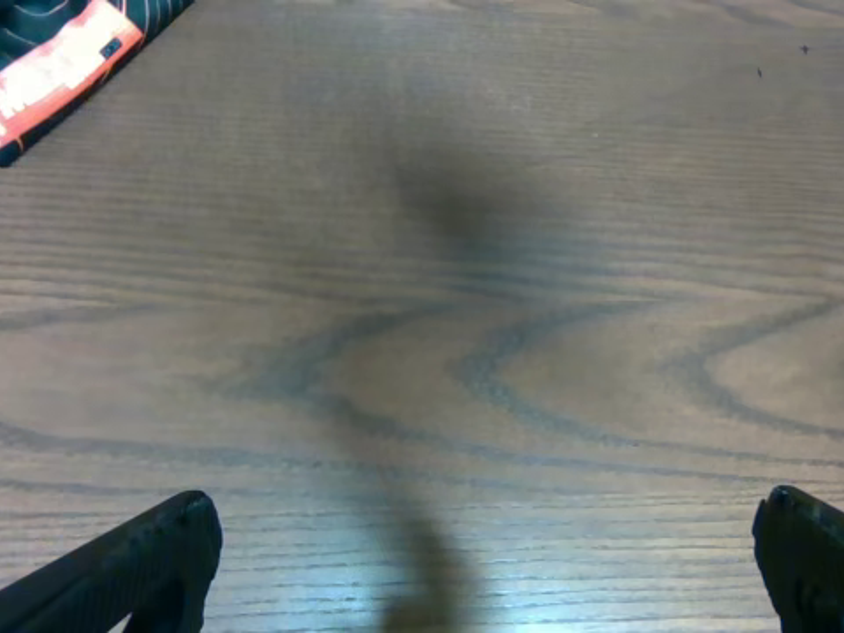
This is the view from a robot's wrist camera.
the label located at (25, 94) side-to-side offset:
Left 22.6 centimeters.
fingertip plane to the label located at (25, 94):
22.4 centimeters.
gripper line to the label located at (25, 94), vertical (wrist cam):
Up 4.9 centimeters.
